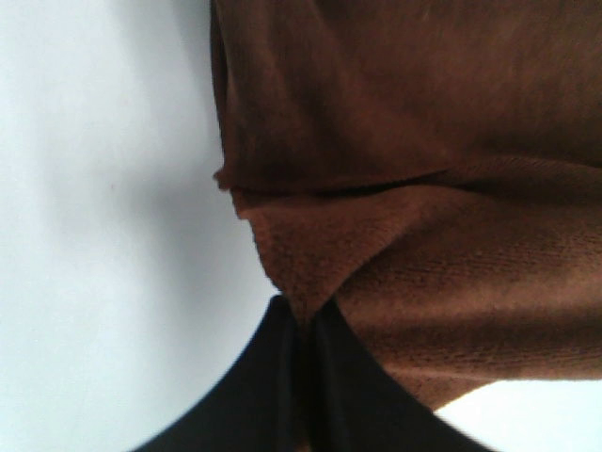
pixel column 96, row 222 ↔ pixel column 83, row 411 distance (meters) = 0.08
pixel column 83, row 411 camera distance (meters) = 0.20
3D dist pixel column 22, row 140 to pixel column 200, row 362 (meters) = 0.11
